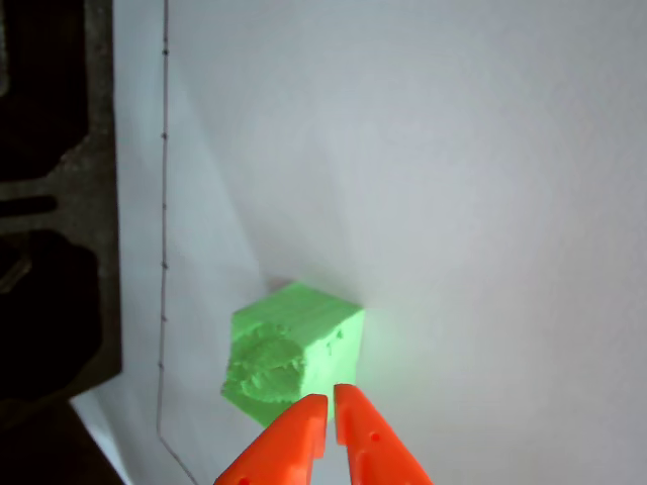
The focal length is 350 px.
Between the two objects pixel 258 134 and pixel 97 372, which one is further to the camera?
pixel 97 372

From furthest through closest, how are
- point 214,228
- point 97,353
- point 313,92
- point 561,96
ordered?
point 97,353 → point 214,228 → point 313,92 → point 561,96

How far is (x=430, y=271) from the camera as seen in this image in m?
0.102

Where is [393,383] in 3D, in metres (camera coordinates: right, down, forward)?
(0.025, 0.046, 0.120)

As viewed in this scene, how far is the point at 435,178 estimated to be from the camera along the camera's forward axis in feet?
0.313

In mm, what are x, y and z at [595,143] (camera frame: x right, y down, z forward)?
(56, -21, 71)

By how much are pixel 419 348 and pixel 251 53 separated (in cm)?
11.6

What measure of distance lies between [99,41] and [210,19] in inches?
2.77

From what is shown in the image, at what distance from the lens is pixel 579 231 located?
7.6 centimetres

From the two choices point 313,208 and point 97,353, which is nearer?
point 313,208

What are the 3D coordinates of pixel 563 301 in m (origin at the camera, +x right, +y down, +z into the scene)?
(0.056, 0.013, 0.081)

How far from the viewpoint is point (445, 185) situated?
9.4cm

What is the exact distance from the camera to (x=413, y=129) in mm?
96

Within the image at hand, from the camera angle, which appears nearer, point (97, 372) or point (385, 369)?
point (385, 369)

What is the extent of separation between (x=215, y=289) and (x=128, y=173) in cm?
8.2

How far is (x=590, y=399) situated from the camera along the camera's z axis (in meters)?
0.081

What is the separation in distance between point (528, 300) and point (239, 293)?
11.5cm

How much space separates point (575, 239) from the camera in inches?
3.03

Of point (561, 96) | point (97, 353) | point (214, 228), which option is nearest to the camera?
point (561, 96)

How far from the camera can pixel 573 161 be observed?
0.244 ft

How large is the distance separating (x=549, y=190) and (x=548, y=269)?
0.060 ft

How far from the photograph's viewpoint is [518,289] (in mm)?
88

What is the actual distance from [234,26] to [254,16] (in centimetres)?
1.0
